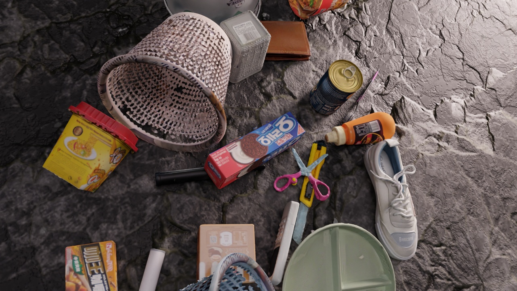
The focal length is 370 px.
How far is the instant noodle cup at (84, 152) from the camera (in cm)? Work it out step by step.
Edges: (68, 108), (137, 150)
Real size ≈ 13.9 cm
Size in the image = √((137 - 68)² + (150 - 108)²) = 81 px
Distance = focal length × real size / size in the image = 370 × 13.9 / 81 = 63.5 cm
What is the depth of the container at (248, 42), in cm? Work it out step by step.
Edges: (242, 12), (253, 74)
Real size ≈ 13.1 cm
Size in the image = √((253 - 242)² + (74 - 12)²) = 63 px
Distance = focal length × real size / size in the image = 370 × 13.1 / 63 = 76.9 cm
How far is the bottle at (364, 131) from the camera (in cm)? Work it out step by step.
Edges: (326, 142), (394, 122)
Real size ≈ 15.3 cm
Size in the image = √((394 - 326)² + (142 - 122)²) = 71 px
Distance = focal length × real size / size in the image = 370 × 15.3 / 71 = 79.7 cm
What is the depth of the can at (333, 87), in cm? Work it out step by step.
Edges: (356, 65), (313, 108)
Real size ≈ 12.9 cm
Size in the image = √((356 - 313)² + (108 - 65)²) = 61 px
Distance = focal length × real size / size in the image = 370 × 12.9 / 61 = 78.2 cm
